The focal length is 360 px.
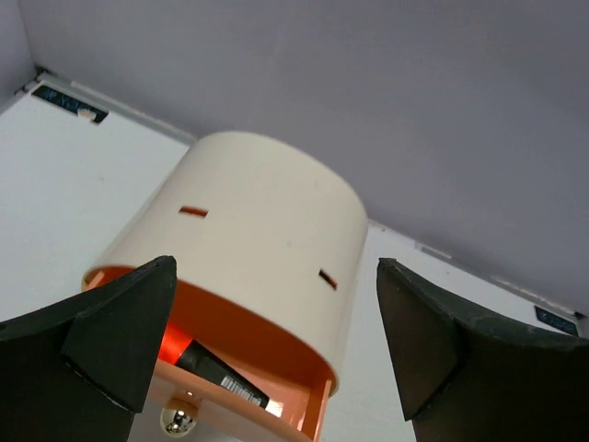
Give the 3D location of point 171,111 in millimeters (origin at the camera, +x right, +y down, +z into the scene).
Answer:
(-199, -193, 619)

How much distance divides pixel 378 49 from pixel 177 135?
0.358 meters

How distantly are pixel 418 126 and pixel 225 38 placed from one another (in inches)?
11.90

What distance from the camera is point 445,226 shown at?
66.5cm

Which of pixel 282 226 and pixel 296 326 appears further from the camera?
pixel 282 226

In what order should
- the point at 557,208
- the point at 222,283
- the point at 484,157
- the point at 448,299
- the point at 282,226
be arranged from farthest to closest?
the point at 557,208, the point at 484,157, the point at 282,226, the point at 222,283, the point at 448,299

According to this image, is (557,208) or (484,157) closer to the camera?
(484,157)

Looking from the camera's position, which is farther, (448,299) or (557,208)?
(557,208)

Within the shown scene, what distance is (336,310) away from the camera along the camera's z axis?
281 mm

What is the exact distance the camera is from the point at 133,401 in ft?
0.362

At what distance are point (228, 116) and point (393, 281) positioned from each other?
0.529 metres

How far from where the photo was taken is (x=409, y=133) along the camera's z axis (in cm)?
53.8

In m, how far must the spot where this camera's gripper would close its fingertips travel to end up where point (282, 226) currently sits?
0.129

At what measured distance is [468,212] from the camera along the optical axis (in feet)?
2.051

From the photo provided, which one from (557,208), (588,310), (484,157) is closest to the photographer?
(484,157)

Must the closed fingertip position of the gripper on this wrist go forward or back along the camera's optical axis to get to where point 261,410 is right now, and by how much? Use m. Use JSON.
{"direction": "forward", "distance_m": 0.060}

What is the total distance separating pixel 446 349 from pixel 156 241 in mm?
215

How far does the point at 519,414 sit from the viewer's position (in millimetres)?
61

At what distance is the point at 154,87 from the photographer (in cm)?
58.7

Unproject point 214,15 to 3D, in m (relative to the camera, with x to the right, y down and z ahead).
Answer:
(-0.097, -0.278, 0.477)

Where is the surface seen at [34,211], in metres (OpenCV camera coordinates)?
(-0.331, -0.017, 0.468)

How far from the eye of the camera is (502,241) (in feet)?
2.157

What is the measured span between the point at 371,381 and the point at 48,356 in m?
0.508

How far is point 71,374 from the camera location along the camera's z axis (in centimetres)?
7.9

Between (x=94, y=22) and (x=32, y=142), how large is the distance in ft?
0.649

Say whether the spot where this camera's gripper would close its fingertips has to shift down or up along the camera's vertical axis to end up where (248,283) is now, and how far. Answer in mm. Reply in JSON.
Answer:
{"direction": "down", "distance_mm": 22}

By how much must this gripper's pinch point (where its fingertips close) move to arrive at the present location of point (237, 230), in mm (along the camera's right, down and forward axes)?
(-31, -12, 114)
